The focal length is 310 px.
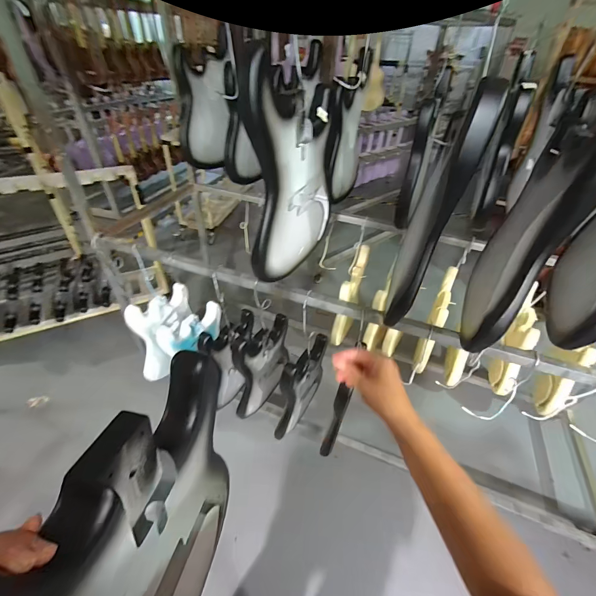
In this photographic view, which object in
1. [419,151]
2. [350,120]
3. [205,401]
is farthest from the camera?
[350,120]

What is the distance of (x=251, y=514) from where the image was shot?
3.676 feet

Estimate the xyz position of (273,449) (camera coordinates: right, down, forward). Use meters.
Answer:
(-0.098, 0.610, 1.228)

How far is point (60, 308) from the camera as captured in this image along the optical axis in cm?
160.3

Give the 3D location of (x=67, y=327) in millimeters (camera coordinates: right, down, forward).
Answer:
(-1283, 162, 1706)

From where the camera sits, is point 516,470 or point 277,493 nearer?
point 277,493

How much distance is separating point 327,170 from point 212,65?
23.45 inches

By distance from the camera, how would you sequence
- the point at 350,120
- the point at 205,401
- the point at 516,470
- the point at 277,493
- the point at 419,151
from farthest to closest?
the point at 516,470, the point at 277,493, the point at 350,120, the point at 419,151, the point at 205,401

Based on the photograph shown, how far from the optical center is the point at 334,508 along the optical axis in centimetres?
113.2

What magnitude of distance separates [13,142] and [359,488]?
2.422 m

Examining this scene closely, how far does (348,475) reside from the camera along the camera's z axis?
3.859 feet

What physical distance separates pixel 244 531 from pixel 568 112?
1632mm

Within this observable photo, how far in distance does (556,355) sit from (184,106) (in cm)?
167.9

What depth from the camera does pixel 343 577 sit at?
101.7 cm

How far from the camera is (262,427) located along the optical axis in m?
1.259

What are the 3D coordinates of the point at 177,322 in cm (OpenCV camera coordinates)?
(-50.8, 10.4, 128.9)

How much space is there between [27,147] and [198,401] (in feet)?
6.823

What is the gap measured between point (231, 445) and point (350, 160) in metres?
1.188

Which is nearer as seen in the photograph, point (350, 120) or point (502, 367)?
point (350, 120)

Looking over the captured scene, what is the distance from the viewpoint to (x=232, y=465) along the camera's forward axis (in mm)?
1181

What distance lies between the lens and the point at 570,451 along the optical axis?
126.4 centimetres

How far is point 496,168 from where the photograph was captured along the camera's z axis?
0.885 m
